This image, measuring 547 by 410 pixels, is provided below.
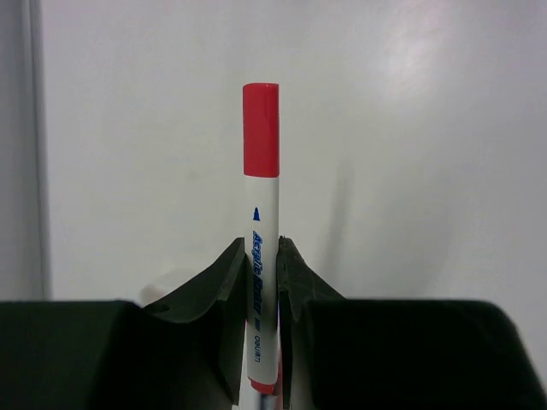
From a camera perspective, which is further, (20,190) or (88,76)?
(20,190)

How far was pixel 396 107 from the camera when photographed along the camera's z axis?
26.4 cm

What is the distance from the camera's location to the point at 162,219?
36.6 cm

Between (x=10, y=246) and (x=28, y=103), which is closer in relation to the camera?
(x=28, y=103)

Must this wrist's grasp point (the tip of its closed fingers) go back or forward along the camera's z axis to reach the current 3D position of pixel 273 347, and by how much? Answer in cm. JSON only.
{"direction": "back", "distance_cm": 2.5}

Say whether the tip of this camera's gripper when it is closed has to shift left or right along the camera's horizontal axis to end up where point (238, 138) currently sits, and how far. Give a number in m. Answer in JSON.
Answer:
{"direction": "left", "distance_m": 0.029}

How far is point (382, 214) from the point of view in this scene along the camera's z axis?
28.3cm

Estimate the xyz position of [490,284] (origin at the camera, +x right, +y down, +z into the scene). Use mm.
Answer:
(169, 63, 263)

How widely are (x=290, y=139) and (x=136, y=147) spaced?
17.6 cm

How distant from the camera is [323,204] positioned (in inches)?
11.79

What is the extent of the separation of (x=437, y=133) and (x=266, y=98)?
203 millimetres

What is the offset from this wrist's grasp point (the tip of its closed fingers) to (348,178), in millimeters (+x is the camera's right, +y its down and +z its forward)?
(68, -41, 138)

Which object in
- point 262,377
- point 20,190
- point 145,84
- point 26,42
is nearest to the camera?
point 262,377

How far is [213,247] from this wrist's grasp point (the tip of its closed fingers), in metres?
0.210

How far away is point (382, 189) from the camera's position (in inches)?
10.98

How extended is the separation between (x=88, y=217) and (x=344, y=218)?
31.1 cm

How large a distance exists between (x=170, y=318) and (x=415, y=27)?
270 mm

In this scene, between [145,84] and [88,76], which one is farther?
[88,76]

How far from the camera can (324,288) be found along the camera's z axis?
8.9 cm

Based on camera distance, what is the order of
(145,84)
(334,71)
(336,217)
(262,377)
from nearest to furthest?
(262,377) < (334,71) < (336,217) < (145,84)

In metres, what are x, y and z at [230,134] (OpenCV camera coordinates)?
(-0.044, -0.068, 0.319)

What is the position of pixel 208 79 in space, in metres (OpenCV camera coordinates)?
(-0.064, -0.119, 0.316)

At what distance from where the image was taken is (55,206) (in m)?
0.424

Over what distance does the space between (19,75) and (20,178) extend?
13.3 centimetres

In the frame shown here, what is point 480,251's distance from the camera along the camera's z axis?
26.1cm

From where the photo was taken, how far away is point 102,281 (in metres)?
0.418

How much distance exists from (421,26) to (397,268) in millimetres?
192
